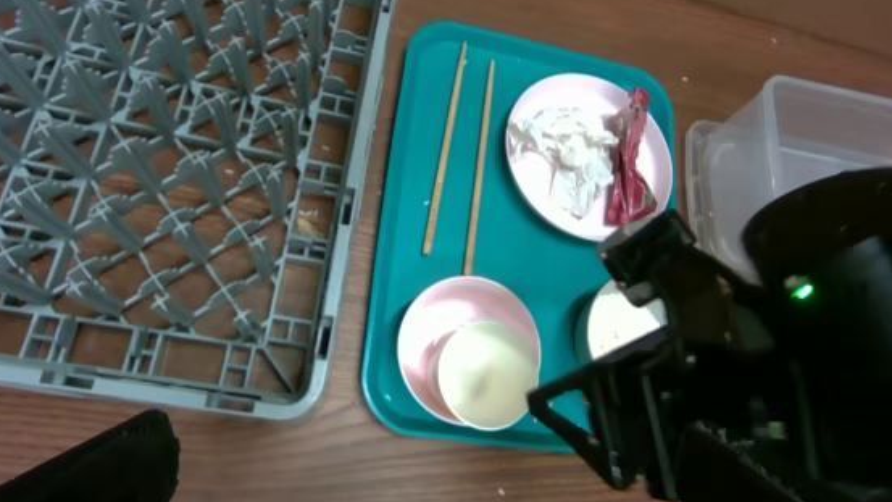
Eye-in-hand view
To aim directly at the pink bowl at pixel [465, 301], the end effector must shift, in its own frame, down.
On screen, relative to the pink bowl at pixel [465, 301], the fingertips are lower.
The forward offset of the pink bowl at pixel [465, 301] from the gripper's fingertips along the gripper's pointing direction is 12.1 inches.
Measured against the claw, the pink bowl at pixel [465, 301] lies right.
